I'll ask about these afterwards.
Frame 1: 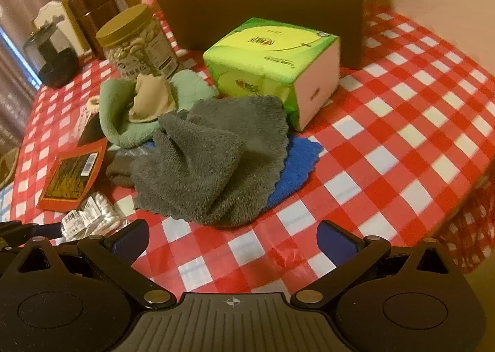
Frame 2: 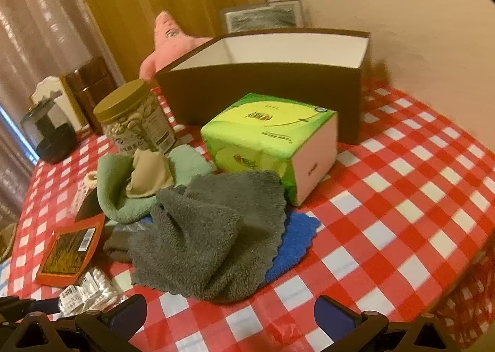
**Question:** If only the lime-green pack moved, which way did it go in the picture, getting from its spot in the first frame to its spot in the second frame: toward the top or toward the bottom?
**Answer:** toward the bottom

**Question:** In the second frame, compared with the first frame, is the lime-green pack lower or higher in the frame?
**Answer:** lower

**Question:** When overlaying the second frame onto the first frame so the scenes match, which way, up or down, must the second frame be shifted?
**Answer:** up

